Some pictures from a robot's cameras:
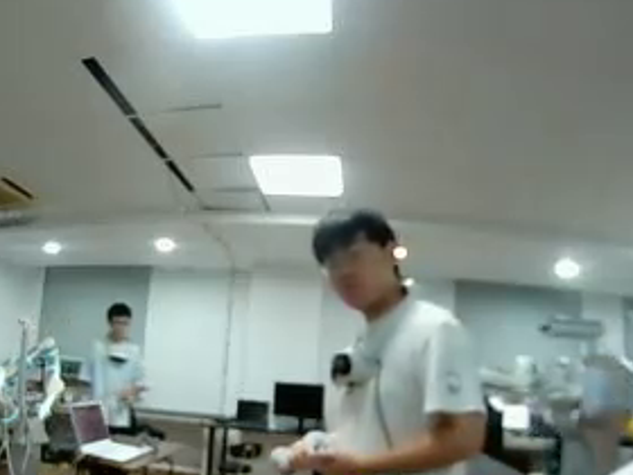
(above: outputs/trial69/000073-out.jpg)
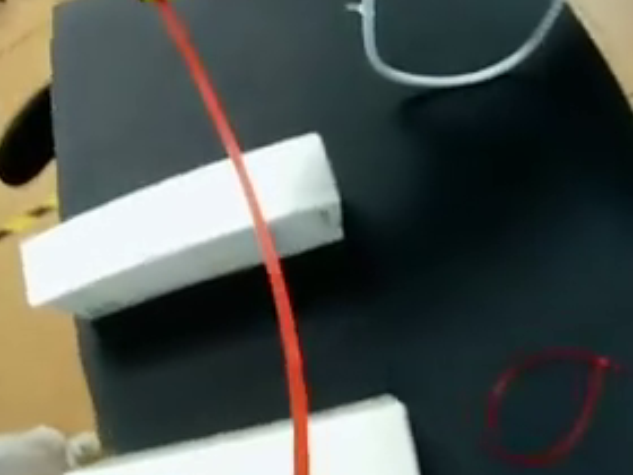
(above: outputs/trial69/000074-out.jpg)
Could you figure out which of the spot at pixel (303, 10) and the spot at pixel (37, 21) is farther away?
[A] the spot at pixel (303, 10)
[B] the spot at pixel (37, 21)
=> [B] the spot at pixel (37, 21)
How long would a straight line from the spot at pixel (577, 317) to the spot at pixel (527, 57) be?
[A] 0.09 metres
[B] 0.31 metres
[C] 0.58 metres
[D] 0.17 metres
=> [B] 0.31 metres
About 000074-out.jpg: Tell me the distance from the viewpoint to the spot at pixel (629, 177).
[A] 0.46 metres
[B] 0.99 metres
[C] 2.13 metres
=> [A] 0.46 metres
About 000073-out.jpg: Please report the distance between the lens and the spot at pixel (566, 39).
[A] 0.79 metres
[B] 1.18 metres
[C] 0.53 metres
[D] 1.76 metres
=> [D] 1.76 metres
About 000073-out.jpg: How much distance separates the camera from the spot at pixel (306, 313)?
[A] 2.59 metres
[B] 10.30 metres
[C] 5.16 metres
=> [C] 5.16 metres
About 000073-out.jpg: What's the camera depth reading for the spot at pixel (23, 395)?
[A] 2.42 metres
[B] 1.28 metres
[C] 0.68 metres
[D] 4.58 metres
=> [A] 2.42 metres
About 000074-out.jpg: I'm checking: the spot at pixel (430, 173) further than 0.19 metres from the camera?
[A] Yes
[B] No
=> [A] Yes
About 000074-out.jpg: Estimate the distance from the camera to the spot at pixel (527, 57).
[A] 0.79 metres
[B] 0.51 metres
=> [B] 0.51 metres
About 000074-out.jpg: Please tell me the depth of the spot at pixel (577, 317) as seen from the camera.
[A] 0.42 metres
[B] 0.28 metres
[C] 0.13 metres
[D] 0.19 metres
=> [A] 0.42 metres
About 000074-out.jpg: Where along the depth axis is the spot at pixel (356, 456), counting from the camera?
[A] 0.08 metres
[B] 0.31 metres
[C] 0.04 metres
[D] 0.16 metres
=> [B] 0.31 metres
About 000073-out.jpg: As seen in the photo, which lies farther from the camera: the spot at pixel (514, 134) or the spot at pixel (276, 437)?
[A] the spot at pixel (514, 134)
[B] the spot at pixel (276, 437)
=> [B] the spot at pixel (276, 437)
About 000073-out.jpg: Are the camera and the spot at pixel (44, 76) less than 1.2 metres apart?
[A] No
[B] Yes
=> [A] No
